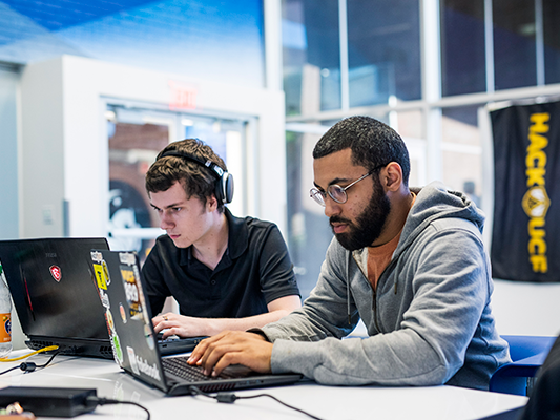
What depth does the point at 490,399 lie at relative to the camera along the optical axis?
3.40 ft

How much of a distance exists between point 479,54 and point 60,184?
329 centimetres

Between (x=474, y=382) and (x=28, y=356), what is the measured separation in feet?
3.71

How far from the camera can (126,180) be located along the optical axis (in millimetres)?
4183

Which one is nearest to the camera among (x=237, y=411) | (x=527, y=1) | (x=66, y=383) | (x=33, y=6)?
(x=237, y=411)

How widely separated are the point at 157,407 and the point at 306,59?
4876 mm

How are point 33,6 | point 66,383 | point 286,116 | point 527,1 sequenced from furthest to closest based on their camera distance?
point 286,116 → point 527,1 → point 33,6 → point 66,383

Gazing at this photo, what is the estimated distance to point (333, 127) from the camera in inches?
58.4

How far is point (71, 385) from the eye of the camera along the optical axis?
1212 millimetres

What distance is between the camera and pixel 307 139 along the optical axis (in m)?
5.43

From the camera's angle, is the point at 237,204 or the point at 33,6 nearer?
the point at 33,6

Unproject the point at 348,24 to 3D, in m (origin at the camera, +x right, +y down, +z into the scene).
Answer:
(0.62, -1.69, 5.34)

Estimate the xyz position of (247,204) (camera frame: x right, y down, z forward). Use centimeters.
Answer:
(-27, -5, 490)

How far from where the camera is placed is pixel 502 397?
1052mm

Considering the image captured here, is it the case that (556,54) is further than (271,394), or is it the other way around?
(556,54)

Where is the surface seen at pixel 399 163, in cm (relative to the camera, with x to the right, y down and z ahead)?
(31, -12, 149)

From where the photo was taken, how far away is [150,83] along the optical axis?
4092mm

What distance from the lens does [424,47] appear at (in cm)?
478

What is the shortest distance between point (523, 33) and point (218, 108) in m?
2.48

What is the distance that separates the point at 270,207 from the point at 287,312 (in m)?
3.07

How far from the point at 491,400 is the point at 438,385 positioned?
126 mm

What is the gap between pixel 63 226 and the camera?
3.59m

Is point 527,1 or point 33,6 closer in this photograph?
point 33,6
